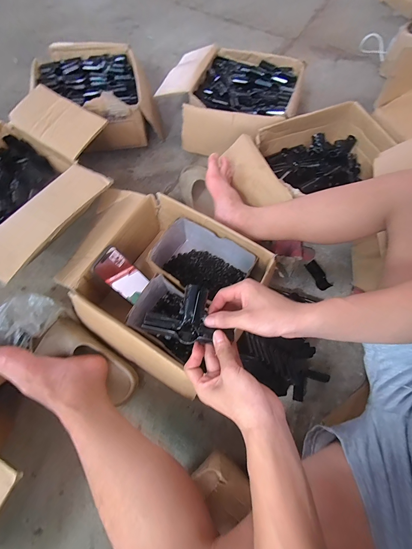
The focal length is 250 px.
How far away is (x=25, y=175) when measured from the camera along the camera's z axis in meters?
0.67

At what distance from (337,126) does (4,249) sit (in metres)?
0.94

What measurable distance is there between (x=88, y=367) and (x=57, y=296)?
251 millimetres

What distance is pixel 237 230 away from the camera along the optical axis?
607 millimetres

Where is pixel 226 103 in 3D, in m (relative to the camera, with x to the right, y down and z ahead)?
(0.062, -0.519, 0.773)

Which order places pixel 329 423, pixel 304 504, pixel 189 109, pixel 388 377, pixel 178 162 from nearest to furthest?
pixel 304 504
pixel 388 377
pixel 329 423
pixel 189 109
pixel 178 162

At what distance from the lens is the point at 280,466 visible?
0.884ft

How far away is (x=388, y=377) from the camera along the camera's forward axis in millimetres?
449

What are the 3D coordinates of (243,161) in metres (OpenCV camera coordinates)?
(0.100, -0.299, 0.674)

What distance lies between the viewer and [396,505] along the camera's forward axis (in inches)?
13.02

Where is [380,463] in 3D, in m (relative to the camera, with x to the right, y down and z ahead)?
(0.260, 0.281, 0.379)

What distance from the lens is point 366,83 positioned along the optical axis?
1.08 metres

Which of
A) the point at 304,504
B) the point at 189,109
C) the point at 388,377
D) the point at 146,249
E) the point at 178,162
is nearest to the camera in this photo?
the point at 304,504

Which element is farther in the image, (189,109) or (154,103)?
(154,103)

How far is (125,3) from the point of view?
49.63 inches

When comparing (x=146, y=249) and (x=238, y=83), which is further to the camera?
(x=238, y=83)

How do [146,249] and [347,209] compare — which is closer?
[347,209]

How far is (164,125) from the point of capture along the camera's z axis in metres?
0.87

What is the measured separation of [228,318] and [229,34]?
1.43 m

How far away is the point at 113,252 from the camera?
53.8 cm

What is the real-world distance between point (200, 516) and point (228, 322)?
0.25m

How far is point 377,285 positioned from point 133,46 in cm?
144.6

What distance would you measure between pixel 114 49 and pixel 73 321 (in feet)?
3.08
